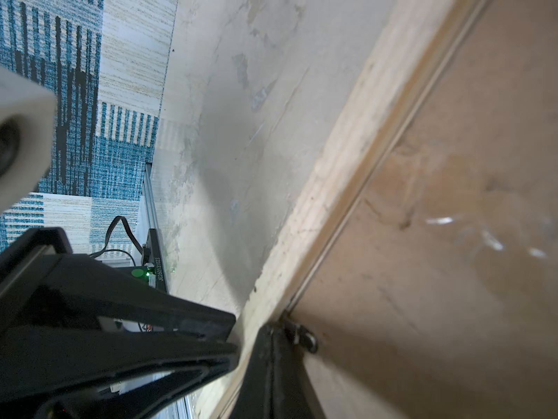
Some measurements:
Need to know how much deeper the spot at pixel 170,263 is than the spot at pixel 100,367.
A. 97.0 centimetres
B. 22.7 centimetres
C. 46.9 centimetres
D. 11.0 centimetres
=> B
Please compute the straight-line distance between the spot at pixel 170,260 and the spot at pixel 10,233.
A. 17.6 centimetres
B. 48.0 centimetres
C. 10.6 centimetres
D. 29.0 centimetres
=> B
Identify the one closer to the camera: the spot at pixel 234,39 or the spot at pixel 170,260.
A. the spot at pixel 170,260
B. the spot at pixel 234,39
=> B
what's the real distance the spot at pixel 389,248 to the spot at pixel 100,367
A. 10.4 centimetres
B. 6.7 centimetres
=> A
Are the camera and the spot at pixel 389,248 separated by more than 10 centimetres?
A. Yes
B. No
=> B
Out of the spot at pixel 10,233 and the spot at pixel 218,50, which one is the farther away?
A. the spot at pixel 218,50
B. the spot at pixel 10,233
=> B
